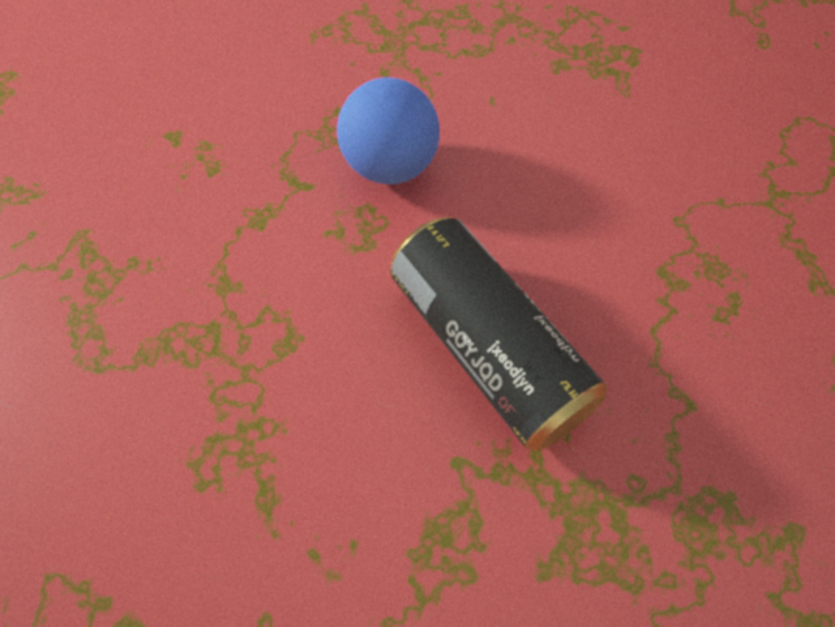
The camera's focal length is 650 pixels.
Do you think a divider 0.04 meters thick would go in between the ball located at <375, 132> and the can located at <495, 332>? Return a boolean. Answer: true
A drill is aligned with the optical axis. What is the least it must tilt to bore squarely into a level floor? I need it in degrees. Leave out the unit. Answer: 29
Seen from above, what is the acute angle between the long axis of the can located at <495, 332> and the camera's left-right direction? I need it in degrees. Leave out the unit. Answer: 55
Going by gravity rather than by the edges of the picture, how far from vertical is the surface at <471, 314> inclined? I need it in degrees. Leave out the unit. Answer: 61
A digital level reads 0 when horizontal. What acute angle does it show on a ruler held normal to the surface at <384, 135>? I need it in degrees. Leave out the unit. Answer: 42
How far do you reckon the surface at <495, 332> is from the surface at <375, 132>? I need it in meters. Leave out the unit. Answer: 0.15
